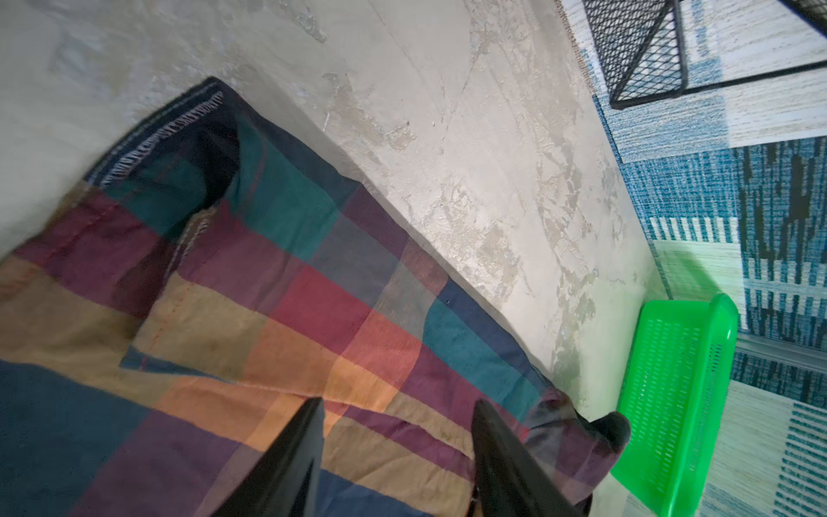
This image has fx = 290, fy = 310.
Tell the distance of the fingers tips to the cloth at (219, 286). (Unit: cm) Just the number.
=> 11.2
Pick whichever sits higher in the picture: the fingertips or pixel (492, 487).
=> the fingertips
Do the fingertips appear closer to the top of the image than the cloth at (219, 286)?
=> no
